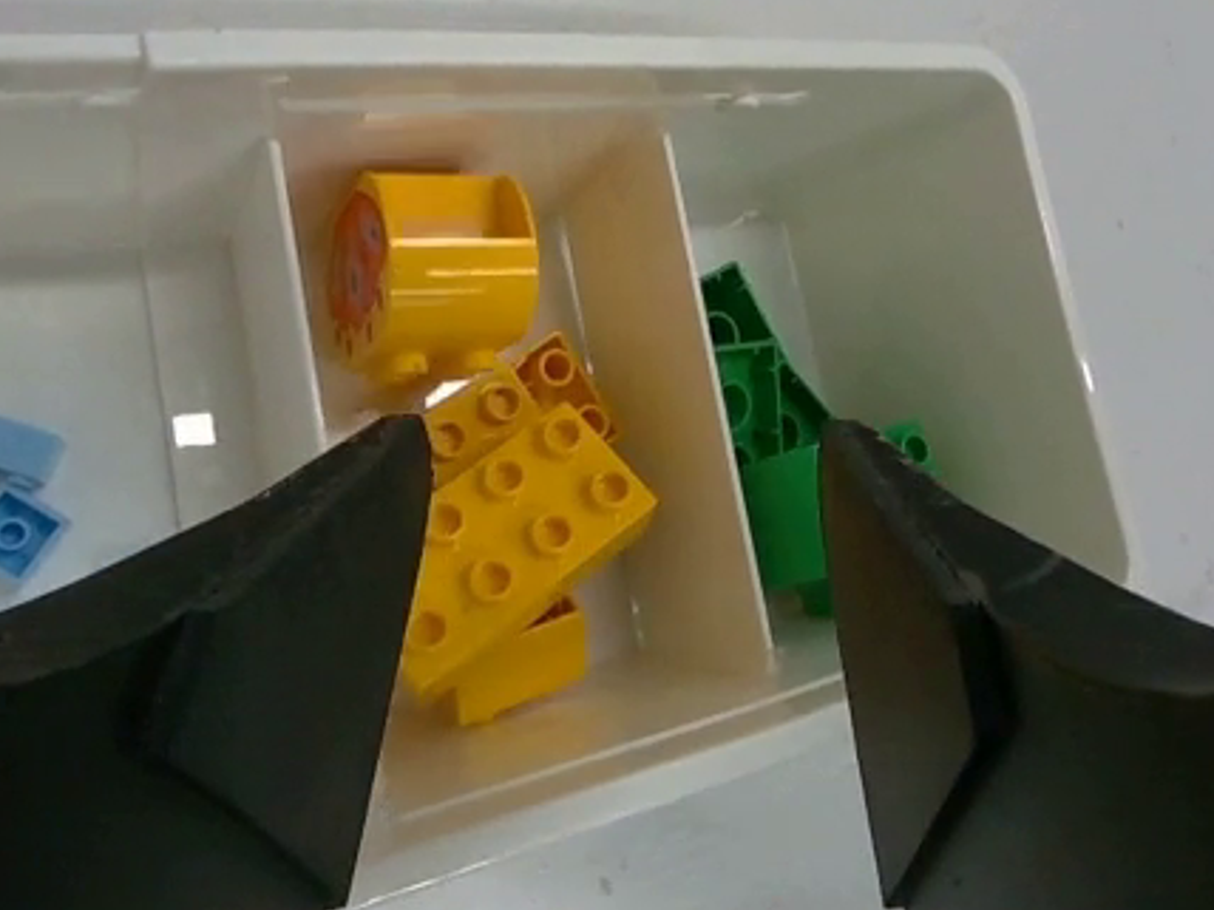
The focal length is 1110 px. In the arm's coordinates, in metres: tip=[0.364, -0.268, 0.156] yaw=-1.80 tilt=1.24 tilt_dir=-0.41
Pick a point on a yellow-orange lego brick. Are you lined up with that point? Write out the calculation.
Yellow-orange lego brick: at (520, 525)
Spot straight below the gripper: (456, 520)
Gap right in the image ~ 0.014 m
Gap up in the image ~ 0.000 m
Image right, in the arm's axes = (cos(yaw), sin(yaw)) = (cos(-1.80), sin(-1.80)) = (-0.227, -0.974)
Image up, in the arm's axes = (-sin(yaw), cos(yaw)) = (0.974, -0.227)
Move = gap right * image right + gap up * image up = 0.014 * (-0.227, -0.974) + 0.000 * (0.974, -0.227) = (-0.003, -0.014) m
Target = tip + move = (0.364, -0.268) + (-0.003, -0.014) = (0.361, -0.282) m
Distance to move = sqrt((-0.003)**2 + (-0.014)**2) = 0.014 m
Lined up (within 0.02 m)? 0.014 < 0.02, so yes
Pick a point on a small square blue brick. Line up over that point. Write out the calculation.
Small square blue brick: at (9, 449)
Spot straight below the gripper: (456, 520)
Gap right in the image ~ -0.083 m
Gap up in the image ~ 0.013 m
Image right, in the arm's axes = (cos(yaw), sin(yaw)) = (cos(-1.80), sin(-1.80)) = (-0.227, -0.974)
Image up, in the arm's axes = (-sin(yaw), cos(yaw)) = (0.974, -0.227)
Move = gap right * image right + gap up * image up = -0.083 * (-0.227, -0.974) + 0.013 * (0.974, -0.227) = (0.032, 0.078) m
Target = tip + move = (0.364, -0.268) + (0.032, 0.078) = (0.396, -0.190) m
Distance to move = sqrt(0.032**2 + 0.078**2) = 0.084 m
Lined up before the move (within 0.02 m)? 0.084 >= 0.02, so no
